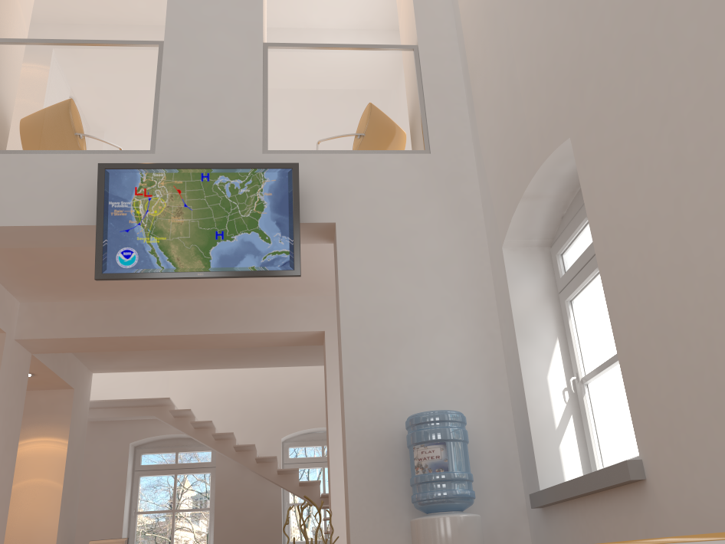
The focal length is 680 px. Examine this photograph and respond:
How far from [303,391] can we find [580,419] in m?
7.16

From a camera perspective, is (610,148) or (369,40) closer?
(610,148)

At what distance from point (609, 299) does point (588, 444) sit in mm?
1404

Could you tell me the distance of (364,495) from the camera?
4.24m

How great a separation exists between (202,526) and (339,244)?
29.0 feet

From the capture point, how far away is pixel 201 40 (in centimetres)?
558

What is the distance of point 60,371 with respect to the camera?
8.28 m

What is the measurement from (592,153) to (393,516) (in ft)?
8.09

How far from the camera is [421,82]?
5612 mm

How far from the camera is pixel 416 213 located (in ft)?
16.7

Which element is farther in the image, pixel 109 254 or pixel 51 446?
pixel 51 446

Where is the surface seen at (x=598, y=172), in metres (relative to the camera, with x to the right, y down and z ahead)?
(1.11, -0.47, 3.18)

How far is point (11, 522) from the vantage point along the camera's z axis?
808cm

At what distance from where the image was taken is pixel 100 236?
4643mm

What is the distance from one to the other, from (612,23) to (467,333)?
234cm

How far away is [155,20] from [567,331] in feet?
21.6

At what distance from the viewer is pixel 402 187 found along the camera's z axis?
17.0 feet

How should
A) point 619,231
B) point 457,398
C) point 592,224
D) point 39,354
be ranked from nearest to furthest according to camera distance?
point 619,231 → point 592,224 → point 457,398 → point 39,354

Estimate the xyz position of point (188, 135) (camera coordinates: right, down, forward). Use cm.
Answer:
(-133, -105, 520)

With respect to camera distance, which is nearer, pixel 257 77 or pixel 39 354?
pixel 257 77

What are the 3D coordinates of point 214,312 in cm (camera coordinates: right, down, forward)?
(-157, 43, 721)

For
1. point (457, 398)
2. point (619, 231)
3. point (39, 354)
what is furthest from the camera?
point (39, 354)

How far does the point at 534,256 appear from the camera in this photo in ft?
15.4
